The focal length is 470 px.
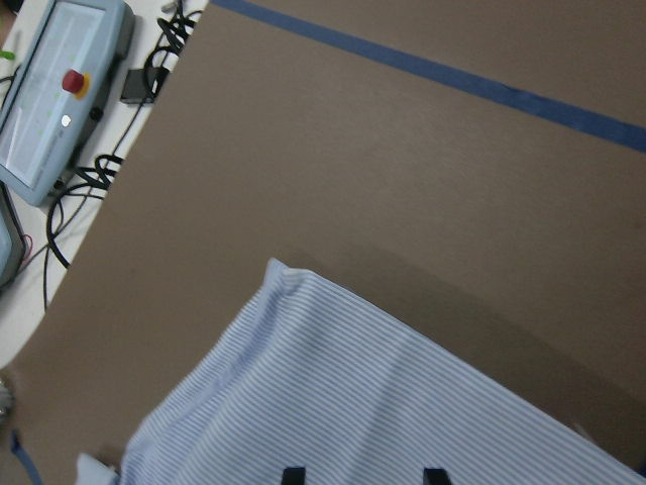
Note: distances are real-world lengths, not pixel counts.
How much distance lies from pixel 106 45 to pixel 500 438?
634 millimetres

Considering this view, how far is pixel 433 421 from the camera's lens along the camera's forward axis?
0.21 metres

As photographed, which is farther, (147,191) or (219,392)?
(147,191)

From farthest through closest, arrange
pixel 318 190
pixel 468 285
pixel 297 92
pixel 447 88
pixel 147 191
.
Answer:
pixel 147 191 > pixel 297 92 > pixel 318 190 > pixel 447 88 > pixel 468 285

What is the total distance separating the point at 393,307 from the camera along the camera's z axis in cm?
24.0

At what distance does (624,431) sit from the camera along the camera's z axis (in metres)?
0.18

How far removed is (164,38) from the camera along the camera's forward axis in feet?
1.93

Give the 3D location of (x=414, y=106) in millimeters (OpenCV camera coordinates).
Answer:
(50, -75, 259)

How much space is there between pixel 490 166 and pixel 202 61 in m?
0.25

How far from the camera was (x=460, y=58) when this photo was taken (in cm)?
25.1

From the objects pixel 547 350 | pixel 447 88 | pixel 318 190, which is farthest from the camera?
pixel 318 190

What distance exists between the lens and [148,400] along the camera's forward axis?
0.32 m

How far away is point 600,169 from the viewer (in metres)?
0.20

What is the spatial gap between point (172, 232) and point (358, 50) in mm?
183

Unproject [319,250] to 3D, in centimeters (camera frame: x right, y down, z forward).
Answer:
(-0.3, 0.5, 27.1)

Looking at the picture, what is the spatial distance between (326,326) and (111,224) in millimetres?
230

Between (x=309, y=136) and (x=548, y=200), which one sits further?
(x=309, y=136)

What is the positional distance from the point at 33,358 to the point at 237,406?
0.24m

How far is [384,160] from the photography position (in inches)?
10.31

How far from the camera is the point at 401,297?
239mm

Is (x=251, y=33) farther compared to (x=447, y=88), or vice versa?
(x=251, y=33)

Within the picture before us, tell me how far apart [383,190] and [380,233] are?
2.5 cm

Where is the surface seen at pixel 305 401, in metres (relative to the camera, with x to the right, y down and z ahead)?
(-0.010, 0.086, 0.250)
